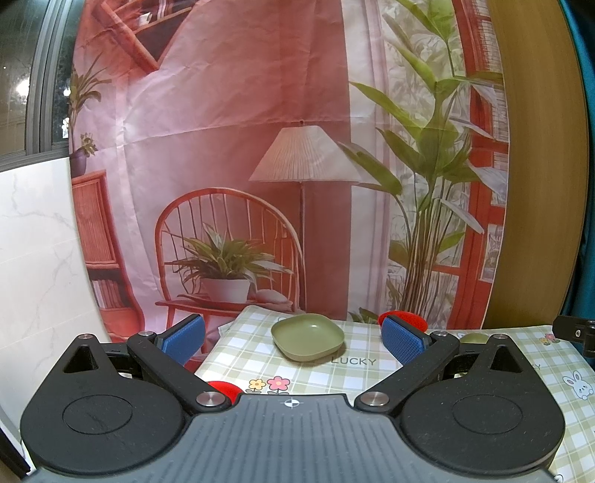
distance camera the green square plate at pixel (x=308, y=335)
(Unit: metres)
0.560 metres
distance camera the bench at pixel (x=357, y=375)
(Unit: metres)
0.440 metres
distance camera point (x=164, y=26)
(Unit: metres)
0.488 metres
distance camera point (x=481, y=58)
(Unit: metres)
0.384 metres
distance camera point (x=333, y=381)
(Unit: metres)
0.433 metres
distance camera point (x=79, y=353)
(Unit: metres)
0.067 metres
